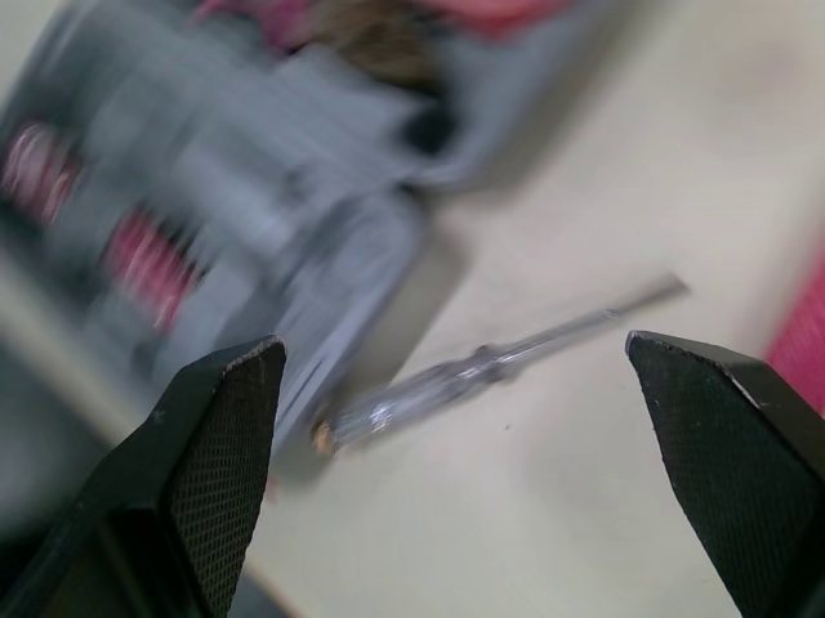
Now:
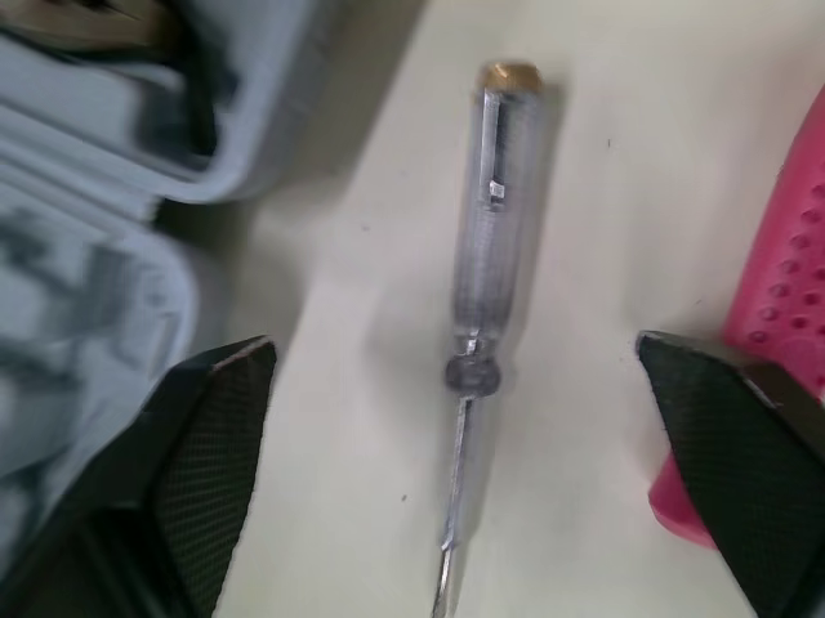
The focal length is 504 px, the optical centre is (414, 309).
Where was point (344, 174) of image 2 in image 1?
[520, 190]
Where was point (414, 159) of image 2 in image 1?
[571, 188]
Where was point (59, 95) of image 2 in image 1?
[345, 104]
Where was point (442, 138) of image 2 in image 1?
[595, 178]
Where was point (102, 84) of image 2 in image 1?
[376, 101]
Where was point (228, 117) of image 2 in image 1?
[459, 135]
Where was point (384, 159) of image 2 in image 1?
[550, 185]
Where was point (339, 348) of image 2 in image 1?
[486, 309]
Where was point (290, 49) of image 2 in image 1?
[515, 102]
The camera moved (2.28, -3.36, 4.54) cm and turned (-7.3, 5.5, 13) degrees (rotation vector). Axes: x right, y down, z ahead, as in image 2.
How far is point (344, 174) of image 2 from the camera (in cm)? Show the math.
Same point in image 1: (520, 190)
Lens distortion: small
Without the rotation = (520, 190) rotated by (7.3, -5.5, -13) degrees = (437, 106)
Shift in x = 437 - 344 = 93 px
Pixels from centre = 437 - 414 = 23 px
Depth = (focal length * move right - pixels from centre * move ahead) / shift = (504 * 2.28 - 23 * 4.54) / 93 = (1149.12 - 104.42) / 93 = 1044.7 / 93 = 11.2 cm
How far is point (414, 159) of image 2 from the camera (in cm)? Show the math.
Same point in image 1: (571, 188)
Lens distortion: small
Without the rotation = (571, 188) rotated by (7.3, -5.5, -13) degrees = (486, 94)
Shift in x = 486 - 414 = 72 px
Pixels from centre = 486 - 414 = 72 px
Depth = (focal length * move right - pixels from centre * move ahead) / shift = (504 * 2.28 - 72 * 4.54) / 72 = (1149.12 - 326.88) / 72 = 822.24 / 72 = 11.4 cm
